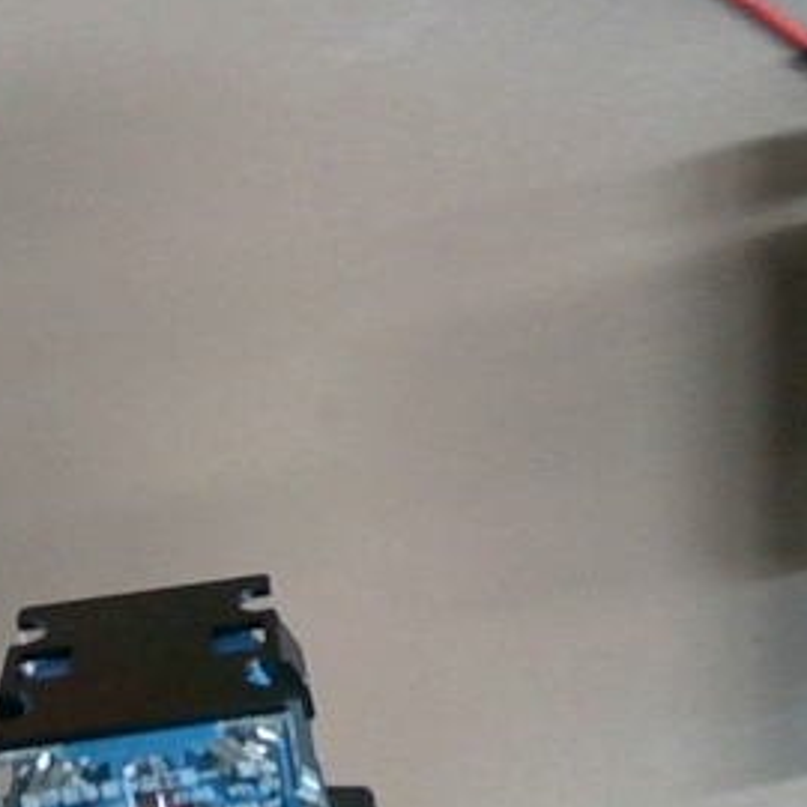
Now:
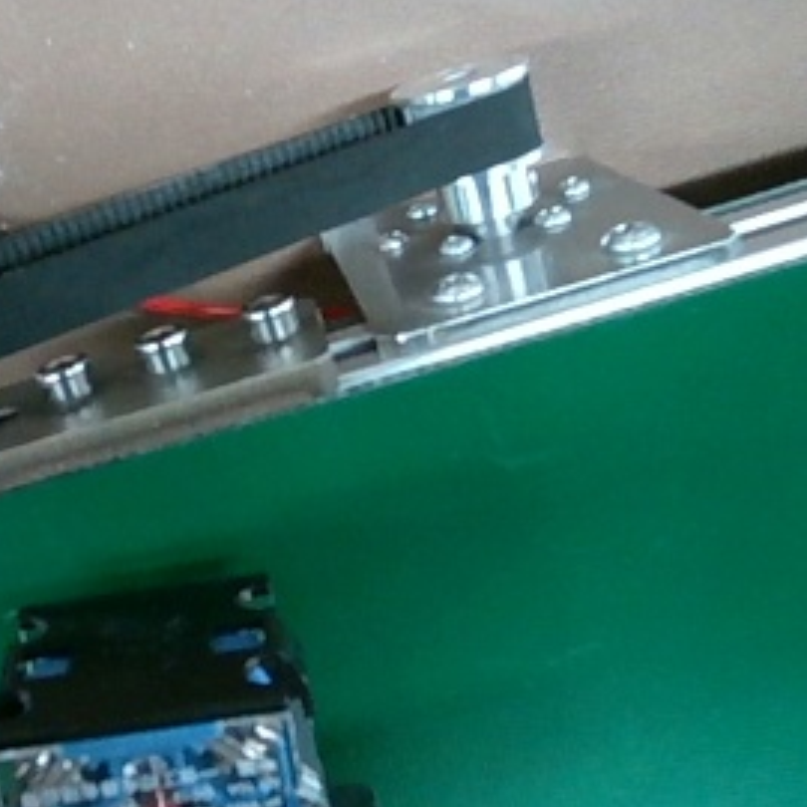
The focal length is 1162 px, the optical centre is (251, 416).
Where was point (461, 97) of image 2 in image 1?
out of view
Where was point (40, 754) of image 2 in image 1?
moved
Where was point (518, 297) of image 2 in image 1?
out of view
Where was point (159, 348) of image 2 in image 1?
out of view
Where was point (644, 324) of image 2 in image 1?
out of view
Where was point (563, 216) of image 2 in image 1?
out of view
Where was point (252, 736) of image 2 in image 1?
moved
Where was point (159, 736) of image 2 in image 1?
moved
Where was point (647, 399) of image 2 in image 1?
out of view
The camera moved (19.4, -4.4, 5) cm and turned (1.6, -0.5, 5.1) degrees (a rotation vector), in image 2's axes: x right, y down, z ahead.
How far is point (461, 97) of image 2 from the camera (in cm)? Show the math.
Match in image 1: out of view, so can't triangulate
Depth by eye ≈ 16.7 cm
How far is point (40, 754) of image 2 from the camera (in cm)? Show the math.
Match in image 1: it moved, so can't triangulate
Depth by eye ≈ 11.9 cm
